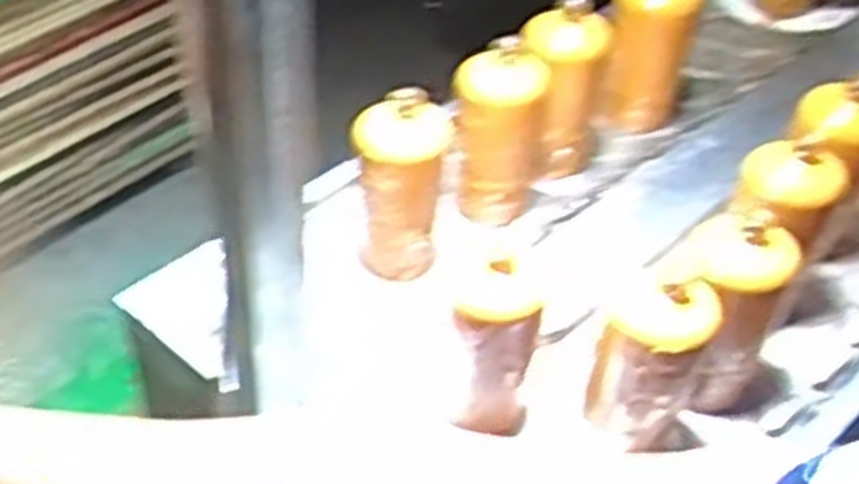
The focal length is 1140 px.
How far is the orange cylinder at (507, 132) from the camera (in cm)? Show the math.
Endpoints: (513, 45), (487, 225)
Actual size ≈ 18.1 cm
Size in the image = sqrt((513 - 487)^2 + (225 - 45)^2) = 182 px
Depth = focal length * actual size / size in the image = 1140 * 18.1 / 182 = 113.4 cm
